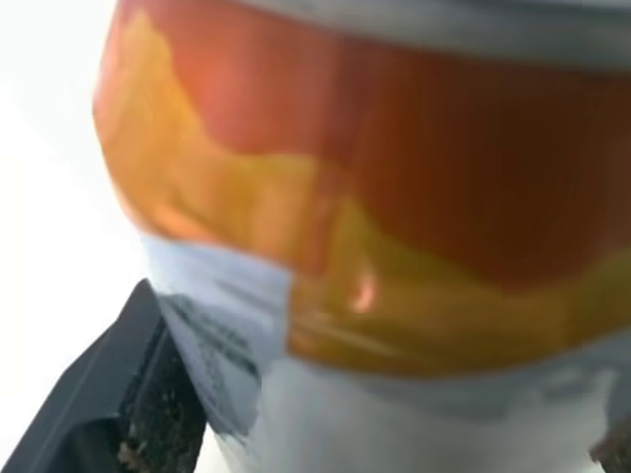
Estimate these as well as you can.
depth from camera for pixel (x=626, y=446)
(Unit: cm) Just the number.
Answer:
7.2
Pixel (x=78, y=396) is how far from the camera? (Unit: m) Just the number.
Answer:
0.062
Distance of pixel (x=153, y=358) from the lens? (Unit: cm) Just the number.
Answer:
6.8
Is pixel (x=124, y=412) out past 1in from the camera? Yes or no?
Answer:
yes
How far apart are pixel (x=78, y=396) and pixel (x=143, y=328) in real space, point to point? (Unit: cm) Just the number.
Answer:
1.2
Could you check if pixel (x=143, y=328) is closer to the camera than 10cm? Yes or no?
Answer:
yes
